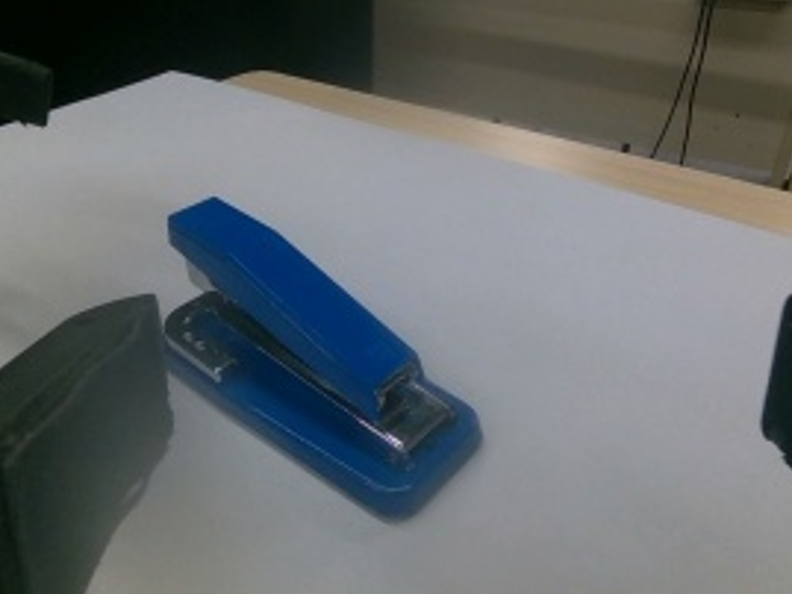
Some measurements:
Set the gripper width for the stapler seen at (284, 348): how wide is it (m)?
The span of the stapler seen at (284, 348) from edge to edge is 0.058 meters.
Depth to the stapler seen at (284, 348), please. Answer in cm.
The stapler seen at (284, 348) has a depth from the camera of 23.1 centimeters.
